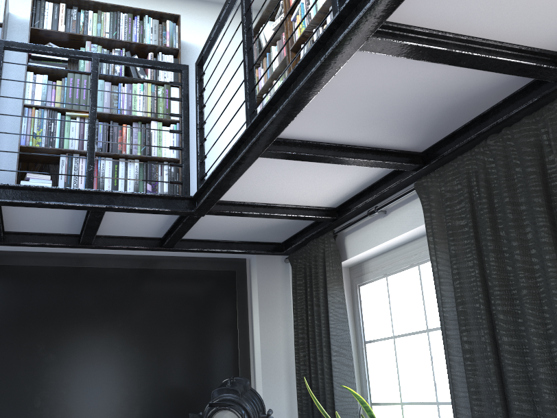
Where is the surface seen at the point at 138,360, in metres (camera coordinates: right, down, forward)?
(-0.92, 0.99, 4.00)

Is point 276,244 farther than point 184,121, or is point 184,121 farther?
point 276,244

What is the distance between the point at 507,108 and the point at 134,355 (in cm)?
280

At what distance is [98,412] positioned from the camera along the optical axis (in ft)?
12.5

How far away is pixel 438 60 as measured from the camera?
1.93 meters

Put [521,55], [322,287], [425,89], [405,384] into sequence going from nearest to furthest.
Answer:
[521,55] < [425,89] < [405,384] < [322,287]

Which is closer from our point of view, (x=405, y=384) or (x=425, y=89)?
(x=425, y=89)

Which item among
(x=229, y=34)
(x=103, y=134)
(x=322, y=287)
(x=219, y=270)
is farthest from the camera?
(x=229, y=34)

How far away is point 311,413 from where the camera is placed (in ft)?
12.2

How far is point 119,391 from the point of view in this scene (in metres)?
3.90

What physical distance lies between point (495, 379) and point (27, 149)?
9.72ft

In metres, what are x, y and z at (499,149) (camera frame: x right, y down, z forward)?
(0.84, -0.23, 2.35)

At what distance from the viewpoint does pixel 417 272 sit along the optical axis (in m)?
3.24

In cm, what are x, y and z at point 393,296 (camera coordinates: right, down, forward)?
(64, 49, 344)

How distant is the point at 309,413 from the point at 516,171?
210cm

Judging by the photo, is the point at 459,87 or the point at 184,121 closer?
the point at 459,87

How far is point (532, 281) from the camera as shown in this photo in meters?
2.17

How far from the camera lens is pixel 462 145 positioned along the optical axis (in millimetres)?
2606

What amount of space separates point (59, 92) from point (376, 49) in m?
2.71

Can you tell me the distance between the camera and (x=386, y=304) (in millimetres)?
3499

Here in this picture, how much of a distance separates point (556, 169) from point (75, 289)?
303cm

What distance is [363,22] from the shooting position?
168 cm

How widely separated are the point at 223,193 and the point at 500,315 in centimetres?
140
